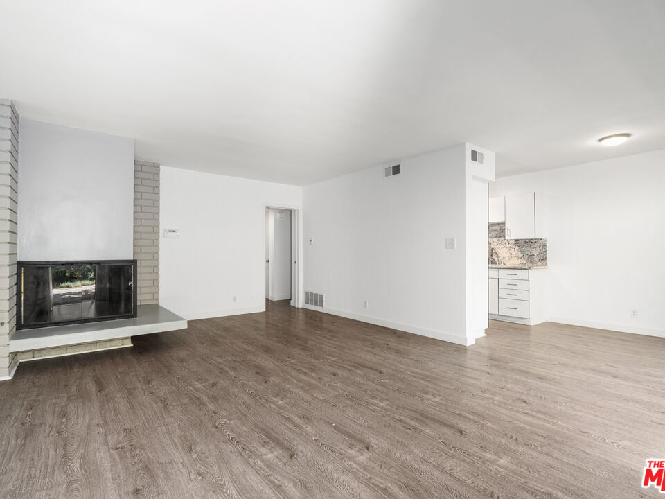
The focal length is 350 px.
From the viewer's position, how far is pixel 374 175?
5930 mm

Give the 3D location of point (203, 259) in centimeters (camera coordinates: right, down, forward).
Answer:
(-229, 18, 611)

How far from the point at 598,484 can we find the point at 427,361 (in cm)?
209

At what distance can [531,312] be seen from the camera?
5841mm

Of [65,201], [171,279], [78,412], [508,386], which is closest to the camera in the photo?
[78,412]

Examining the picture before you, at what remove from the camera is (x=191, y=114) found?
3584 millimetres

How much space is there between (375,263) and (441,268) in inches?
50.5

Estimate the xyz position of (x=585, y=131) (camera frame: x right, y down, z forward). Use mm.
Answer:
(2952, -1378, 4138)

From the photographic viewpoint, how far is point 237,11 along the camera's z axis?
2021 mm

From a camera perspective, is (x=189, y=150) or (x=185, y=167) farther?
(x=185, y=167)

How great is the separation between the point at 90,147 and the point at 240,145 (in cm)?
171

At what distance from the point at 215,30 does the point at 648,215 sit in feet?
19.9

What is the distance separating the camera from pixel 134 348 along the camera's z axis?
430 centimetres

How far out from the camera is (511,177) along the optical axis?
6.57m

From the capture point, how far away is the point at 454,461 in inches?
79.4

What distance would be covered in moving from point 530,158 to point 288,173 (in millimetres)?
3893

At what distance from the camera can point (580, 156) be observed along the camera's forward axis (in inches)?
208

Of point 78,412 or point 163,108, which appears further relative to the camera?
point 163,108

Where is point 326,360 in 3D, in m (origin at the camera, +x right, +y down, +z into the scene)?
(-0.07, 1.24, 3.89)

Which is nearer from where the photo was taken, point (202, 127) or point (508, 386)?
point (508, 386)

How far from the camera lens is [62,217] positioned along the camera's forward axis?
3.77 m

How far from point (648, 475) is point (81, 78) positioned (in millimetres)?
4688

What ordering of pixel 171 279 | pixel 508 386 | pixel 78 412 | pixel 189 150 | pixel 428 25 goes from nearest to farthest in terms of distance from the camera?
1. pixel 428 25
2. pixel 78 412
3. pixel 508 386
4. pixel 189 150
5. pixel 171 279
